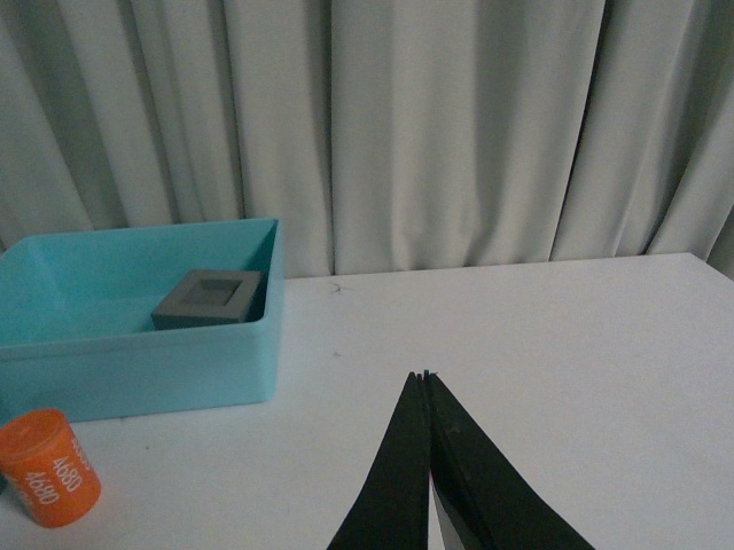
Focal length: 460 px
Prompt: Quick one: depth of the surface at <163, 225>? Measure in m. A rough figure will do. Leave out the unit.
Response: 0.60

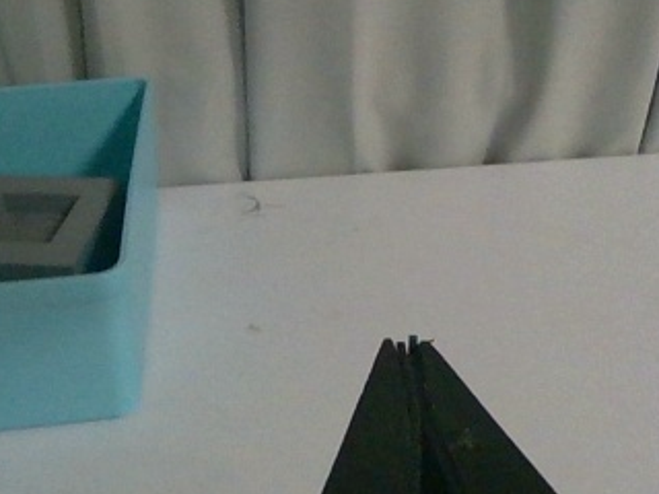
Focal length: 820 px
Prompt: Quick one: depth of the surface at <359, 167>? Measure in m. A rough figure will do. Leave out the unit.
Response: 0.66

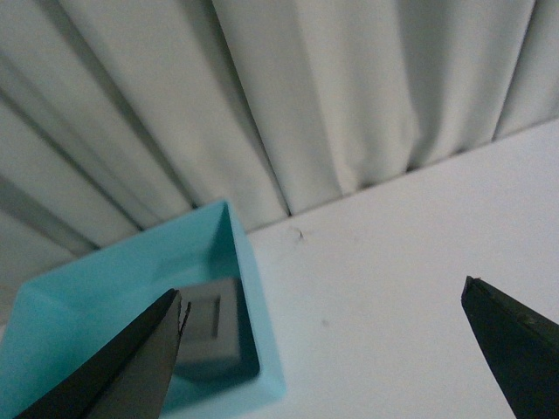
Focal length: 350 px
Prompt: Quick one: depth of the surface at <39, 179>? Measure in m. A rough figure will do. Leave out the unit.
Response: 0.37

